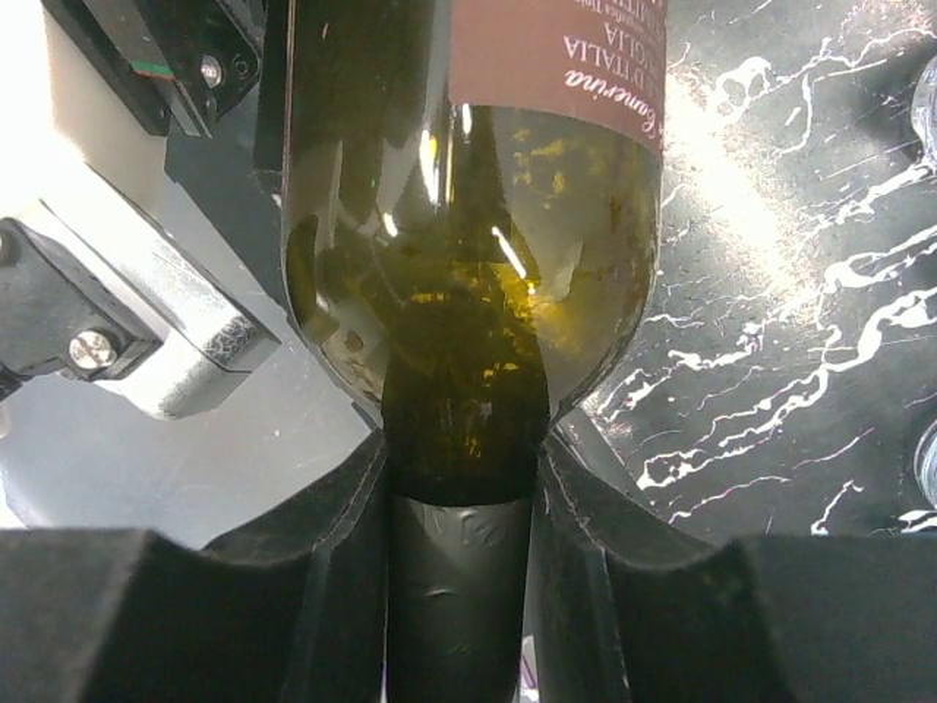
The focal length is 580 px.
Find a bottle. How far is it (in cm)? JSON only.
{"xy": [473, 169], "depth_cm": 9.0}
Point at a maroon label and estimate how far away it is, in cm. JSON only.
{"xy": [583, 59], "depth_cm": 9.2}
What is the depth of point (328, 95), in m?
0.096
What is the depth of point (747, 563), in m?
0.039
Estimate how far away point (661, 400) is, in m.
0.392
